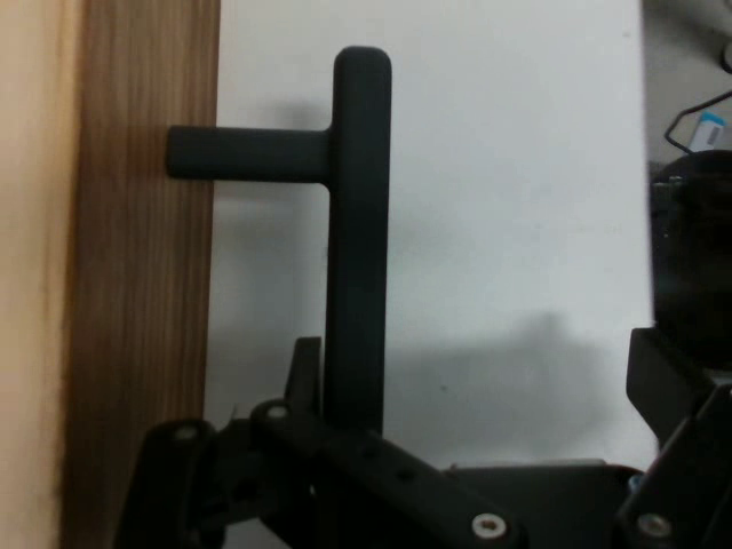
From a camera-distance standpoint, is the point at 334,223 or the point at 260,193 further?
the point at 260,193

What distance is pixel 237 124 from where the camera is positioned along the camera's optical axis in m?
0.239

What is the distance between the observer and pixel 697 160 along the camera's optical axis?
63.3 centimetres

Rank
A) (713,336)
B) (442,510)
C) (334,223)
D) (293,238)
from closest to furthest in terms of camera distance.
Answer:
(442,510), (334,223), (293,238), (713,336)

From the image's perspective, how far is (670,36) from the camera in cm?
78.5

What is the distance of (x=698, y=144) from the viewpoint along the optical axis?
76.8 cm

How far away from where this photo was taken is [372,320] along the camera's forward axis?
167 mm

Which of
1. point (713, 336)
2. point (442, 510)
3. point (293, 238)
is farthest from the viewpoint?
point (713, 336)

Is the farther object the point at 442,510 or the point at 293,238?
the point at 293,238

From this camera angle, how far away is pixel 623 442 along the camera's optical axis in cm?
23.4

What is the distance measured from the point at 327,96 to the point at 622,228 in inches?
4.35

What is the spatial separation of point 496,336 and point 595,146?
2.90 inches

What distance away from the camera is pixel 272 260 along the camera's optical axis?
0.763ft

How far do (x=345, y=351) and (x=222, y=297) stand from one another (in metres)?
0.081

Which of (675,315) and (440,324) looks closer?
(440,324)

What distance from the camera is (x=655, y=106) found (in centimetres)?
77.8

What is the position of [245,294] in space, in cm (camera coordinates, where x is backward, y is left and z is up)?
(-23.2, 4.1, -0.7)

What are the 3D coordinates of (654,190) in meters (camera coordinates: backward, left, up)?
(-0.631, -0.260, 0.075)

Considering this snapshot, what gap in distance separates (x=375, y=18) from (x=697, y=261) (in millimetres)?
490

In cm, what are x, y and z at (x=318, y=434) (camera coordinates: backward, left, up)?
(-12.9, 0.9, -3.0)

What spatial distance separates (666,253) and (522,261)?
1.481 ft

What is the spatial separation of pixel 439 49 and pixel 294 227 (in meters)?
0.080

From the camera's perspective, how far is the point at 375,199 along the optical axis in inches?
6.67
